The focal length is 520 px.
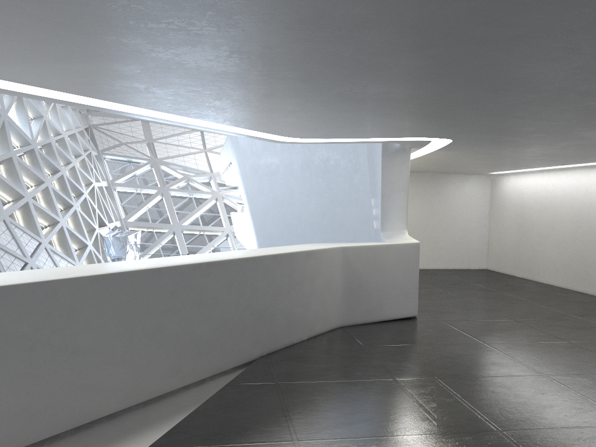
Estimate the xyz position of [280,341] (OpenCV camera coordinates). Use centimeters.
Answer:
(-30, 204, 891)

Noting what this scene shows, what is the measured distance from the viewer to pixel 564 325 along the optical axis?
11.3m

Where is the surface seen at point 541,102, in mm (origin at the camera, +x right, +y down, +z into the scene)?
(3140, -1557, 6653)

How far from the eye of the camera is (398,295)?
37.3 ft

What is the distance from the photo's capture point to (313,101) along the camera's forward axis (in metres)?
6.57

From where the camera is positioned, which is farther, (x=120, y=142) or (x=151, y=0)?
(x=120, y=142)

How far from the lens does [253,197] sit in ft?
72.4

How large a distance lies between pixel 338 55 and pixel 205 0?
5.16ft

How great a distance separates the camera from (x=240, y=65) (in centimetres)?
493

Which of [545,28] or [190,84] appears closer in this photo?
[545,28]

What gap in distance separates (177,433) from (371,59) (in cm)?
437

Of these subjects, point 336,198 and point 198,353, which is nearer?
point 198,353

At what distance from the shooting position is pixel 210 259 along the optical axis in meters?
7.52

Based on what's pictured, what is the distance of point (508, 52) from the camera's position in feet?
15.2

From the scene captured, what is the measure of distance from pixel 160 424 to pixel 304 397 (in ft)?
5.98

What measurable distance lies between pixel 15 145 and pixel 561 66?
33.0 metres

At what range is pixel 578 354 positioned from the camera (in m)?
9.07

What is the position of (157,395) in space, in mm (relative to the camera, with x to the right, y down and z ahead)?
(-1821, 2229, 6688)

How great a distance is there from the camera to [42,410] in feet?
17.7

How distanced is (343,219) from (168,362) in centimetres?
1109

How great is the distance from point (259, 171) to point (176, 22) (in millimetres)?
17864

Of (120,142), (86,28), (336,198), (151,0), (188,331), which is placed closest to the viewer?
(151,0)

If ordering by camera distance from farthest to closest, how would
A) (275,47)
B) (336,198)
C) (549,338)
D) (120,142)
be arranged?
(120,142)
(336,198)
(549,338)
(275,47)
